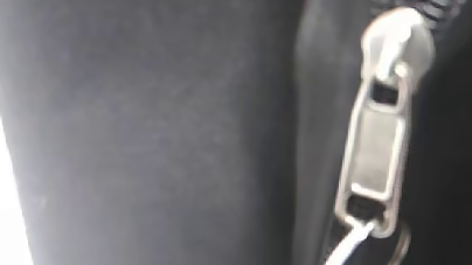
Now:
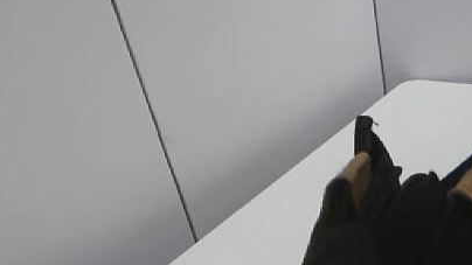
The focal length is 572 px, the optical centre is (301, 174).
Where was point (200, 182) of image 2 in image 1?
out of view
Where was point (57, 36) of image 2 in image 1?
out of view
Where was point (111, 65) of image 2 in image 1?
out of view
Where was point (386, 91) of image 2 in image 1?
out of view
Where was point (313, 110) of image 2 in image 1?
out of view
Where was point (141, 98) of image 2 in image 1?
out of view
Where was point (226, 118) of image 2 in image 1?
out of view
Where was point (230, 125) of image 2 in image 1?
out of view
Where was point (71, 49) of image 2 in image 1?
out of view
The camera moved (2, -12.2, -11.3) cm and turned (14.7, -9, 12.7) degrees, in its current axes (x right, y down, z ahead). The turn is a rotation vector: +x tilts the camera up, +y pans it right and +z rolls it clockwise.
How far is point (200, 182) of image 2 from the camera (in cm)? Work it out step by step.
Same point in image 1: out of view, so can't triangulate
Depth ≈ 71.5 cm
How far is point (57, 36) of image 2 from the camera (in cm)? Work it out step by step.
Same point in image 1: out of view, so can't triangulate
Depth ≈ 54.8 cm
